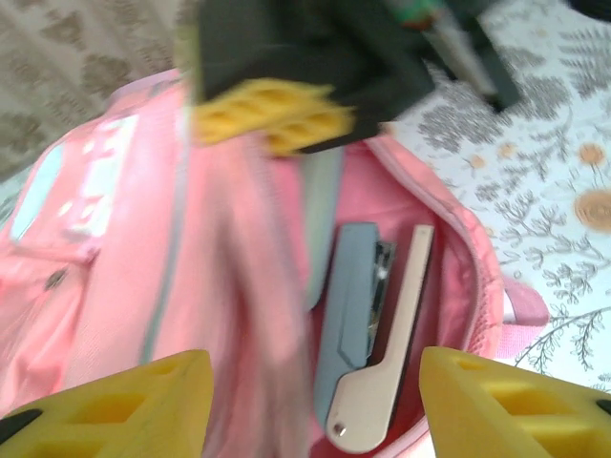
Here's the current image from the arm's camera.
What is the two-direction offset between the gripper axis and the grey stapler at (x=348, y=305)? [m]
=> Right: 0.02 meters; down: 0.08 meters.
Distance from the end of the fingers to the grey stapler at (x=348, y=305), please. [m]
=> 0.16 meters.
